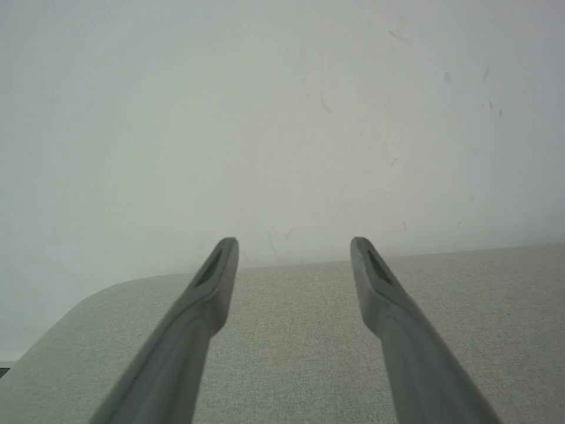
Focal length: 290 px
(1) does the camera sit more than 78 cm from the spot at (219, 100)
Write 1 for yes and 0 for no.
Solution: 0
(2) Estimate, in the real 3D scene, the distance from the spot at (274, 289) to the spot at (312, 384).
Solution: 14.7 cm.
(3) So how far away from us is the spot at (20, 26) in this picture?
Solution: 41.6 cm.
